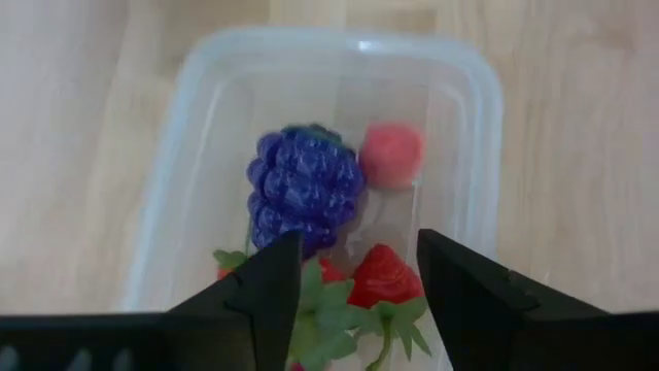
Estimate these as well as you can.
Looking from the camera, how much further away is point (127, 70) than point (555, 261)?
59 mm
Can you tell how far point (477, 165) is from the camera?
159 mm
How far away from the viewer does point (353, 250) sit?
160 mm
From this vantage point, how far off is point (67, 310)?
180 mm
From the camera, how far is point (222, 152)?
182 mm
